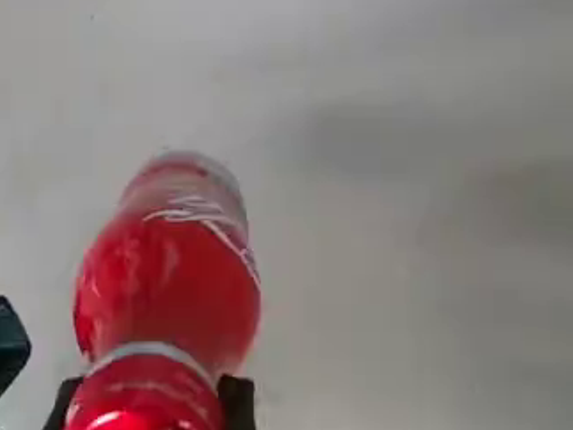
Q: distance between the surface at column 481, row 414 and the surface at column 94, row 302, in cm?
43

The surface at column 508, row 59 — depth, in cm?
43

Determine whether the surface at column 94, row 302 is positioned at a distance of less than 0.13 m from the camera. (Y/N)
N

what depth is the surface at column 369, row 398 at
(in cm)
60

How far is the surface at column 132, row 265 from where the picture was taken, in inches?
7

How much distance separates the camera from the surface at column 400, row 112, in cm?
48

